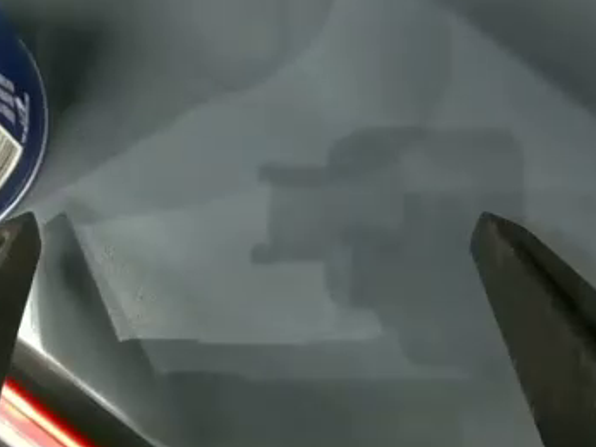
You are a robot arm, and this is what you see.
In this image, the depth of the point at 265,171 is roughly 5.8 in.
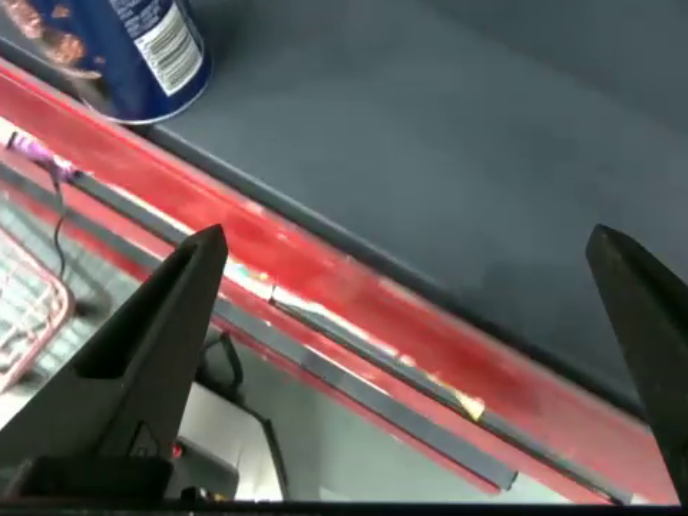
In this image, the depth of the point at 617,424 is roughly 7.5 in.
